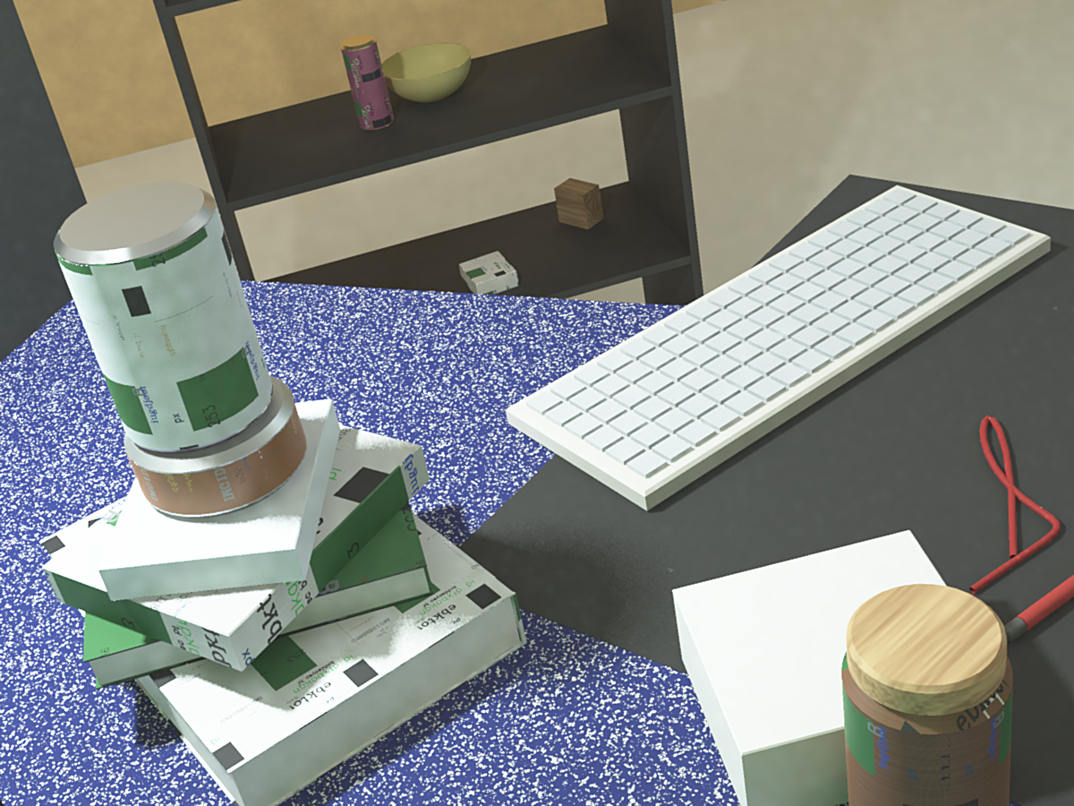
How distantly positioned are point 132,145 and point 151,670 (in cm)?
333.6

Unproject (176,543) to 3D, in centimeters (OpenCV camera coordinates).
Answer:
(-17.1, 6.7, 69.9)

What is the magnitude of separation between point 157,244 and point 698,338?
393 mm

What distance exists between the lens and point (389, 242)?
3198mm

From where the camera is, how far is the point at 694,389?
0.883 metres

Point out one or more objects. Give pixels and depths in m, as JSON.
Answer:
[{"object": "keyboard", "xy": [771, 342], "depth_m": 0.909}]

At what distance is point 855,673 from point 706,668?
119 mm

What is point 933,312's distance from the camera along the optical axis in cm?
91.8

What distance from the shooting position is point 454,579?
2.444 ft

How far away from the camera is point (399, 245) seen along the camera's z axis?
2515 mm

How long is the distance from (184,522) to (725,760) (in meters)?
0.280

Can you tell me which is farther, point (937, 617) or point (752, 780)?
point (752, 780)

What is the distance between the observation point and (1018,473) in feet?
2.613

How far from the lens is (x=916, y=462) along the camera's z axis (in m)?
0.818

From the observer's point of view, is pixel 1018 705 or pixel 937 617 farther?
pixel 1018 705

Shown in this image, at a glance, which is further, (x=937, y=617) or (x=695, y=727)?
(x=695, y=727)

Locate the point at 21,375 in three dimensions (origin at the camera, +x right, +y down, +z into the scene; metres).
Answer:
(-0.372, -0.020, 1.061)

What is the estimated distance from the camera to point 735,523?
0.800m
